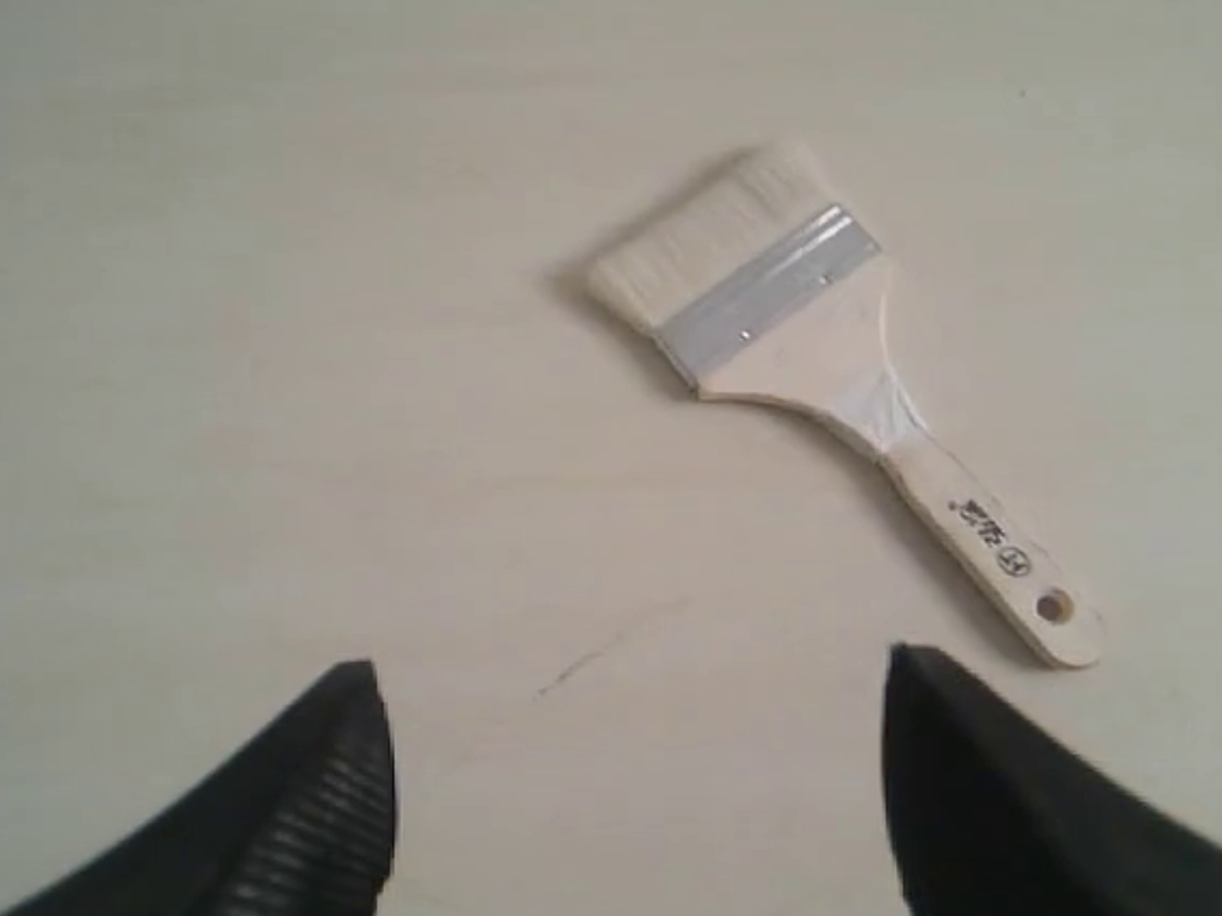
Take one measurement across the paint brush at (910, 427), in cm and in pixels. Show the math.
Real span ≈ 21.5 cm
Endpoints: (675, 202), (1077, 587)
Span in the image = √((1077 - 675)² + (587 - 202)²) = 557 px
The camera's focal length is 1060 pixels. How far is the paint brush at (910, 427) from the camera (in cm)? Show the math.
Distance = focal length × real span / span in the image = 1060 × 21.5 / 557 = 40.9 cm
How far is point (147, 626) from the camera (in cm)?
39.7
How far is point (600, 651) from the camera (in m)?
0.388
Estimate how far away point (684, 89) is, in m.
0.460
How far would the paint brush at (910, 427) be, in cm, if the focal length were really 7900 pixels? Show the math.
Distance = focal length × real span / span in the image = 7900 × 21.5 / 557 = 304.9 cm
